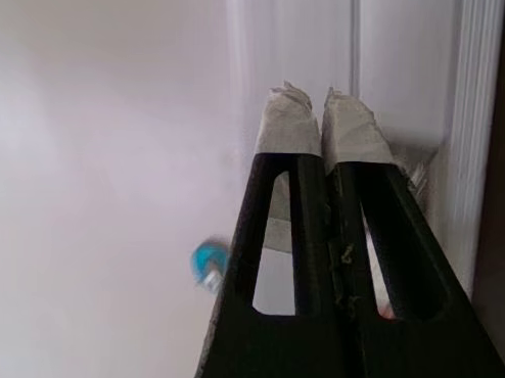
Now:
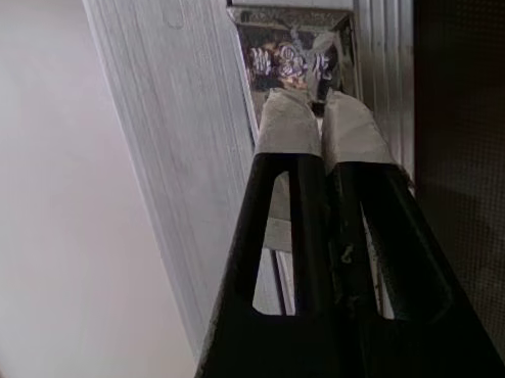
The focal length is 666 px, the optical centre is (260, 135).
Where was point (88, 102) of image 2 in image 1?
[140, 178]
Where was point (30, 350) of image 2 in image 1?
out of view
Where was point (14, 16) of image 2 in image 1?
[85, 95]
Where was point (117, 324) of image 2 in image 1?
out of view
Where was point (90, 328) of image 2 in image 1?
out of view
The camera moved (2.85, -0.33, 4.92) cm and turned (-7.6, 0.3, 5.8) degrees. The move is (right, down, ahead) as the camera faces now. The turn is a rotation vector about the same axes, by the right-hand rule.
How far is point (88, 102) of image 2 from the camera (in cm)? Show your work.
Match in image 1: (140, 178)
Lens distortion: small
Corrected for the turn = (140, 178) rotated by (7.6, -0.3, -5.8) degrees = (137, 102)
Parallax in x = 137 − 88 = 49 px
Pixels from centre = 137 − 260 = -123 px
Depth = (focal length × move right − pixels from centre × move ahead) ÷ parallax = (666 × 2.85 − (-123) × 4.92) ÷ 49 = (1898.1 − (-605.16)) ÷ 49 = 2503.26 ÷ 49 = 51.1 cm
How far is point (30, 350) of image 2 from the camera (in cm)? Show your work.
Match in image 1: out of view, so can't triangulate
Depth by eye ≈ 87.3 cm
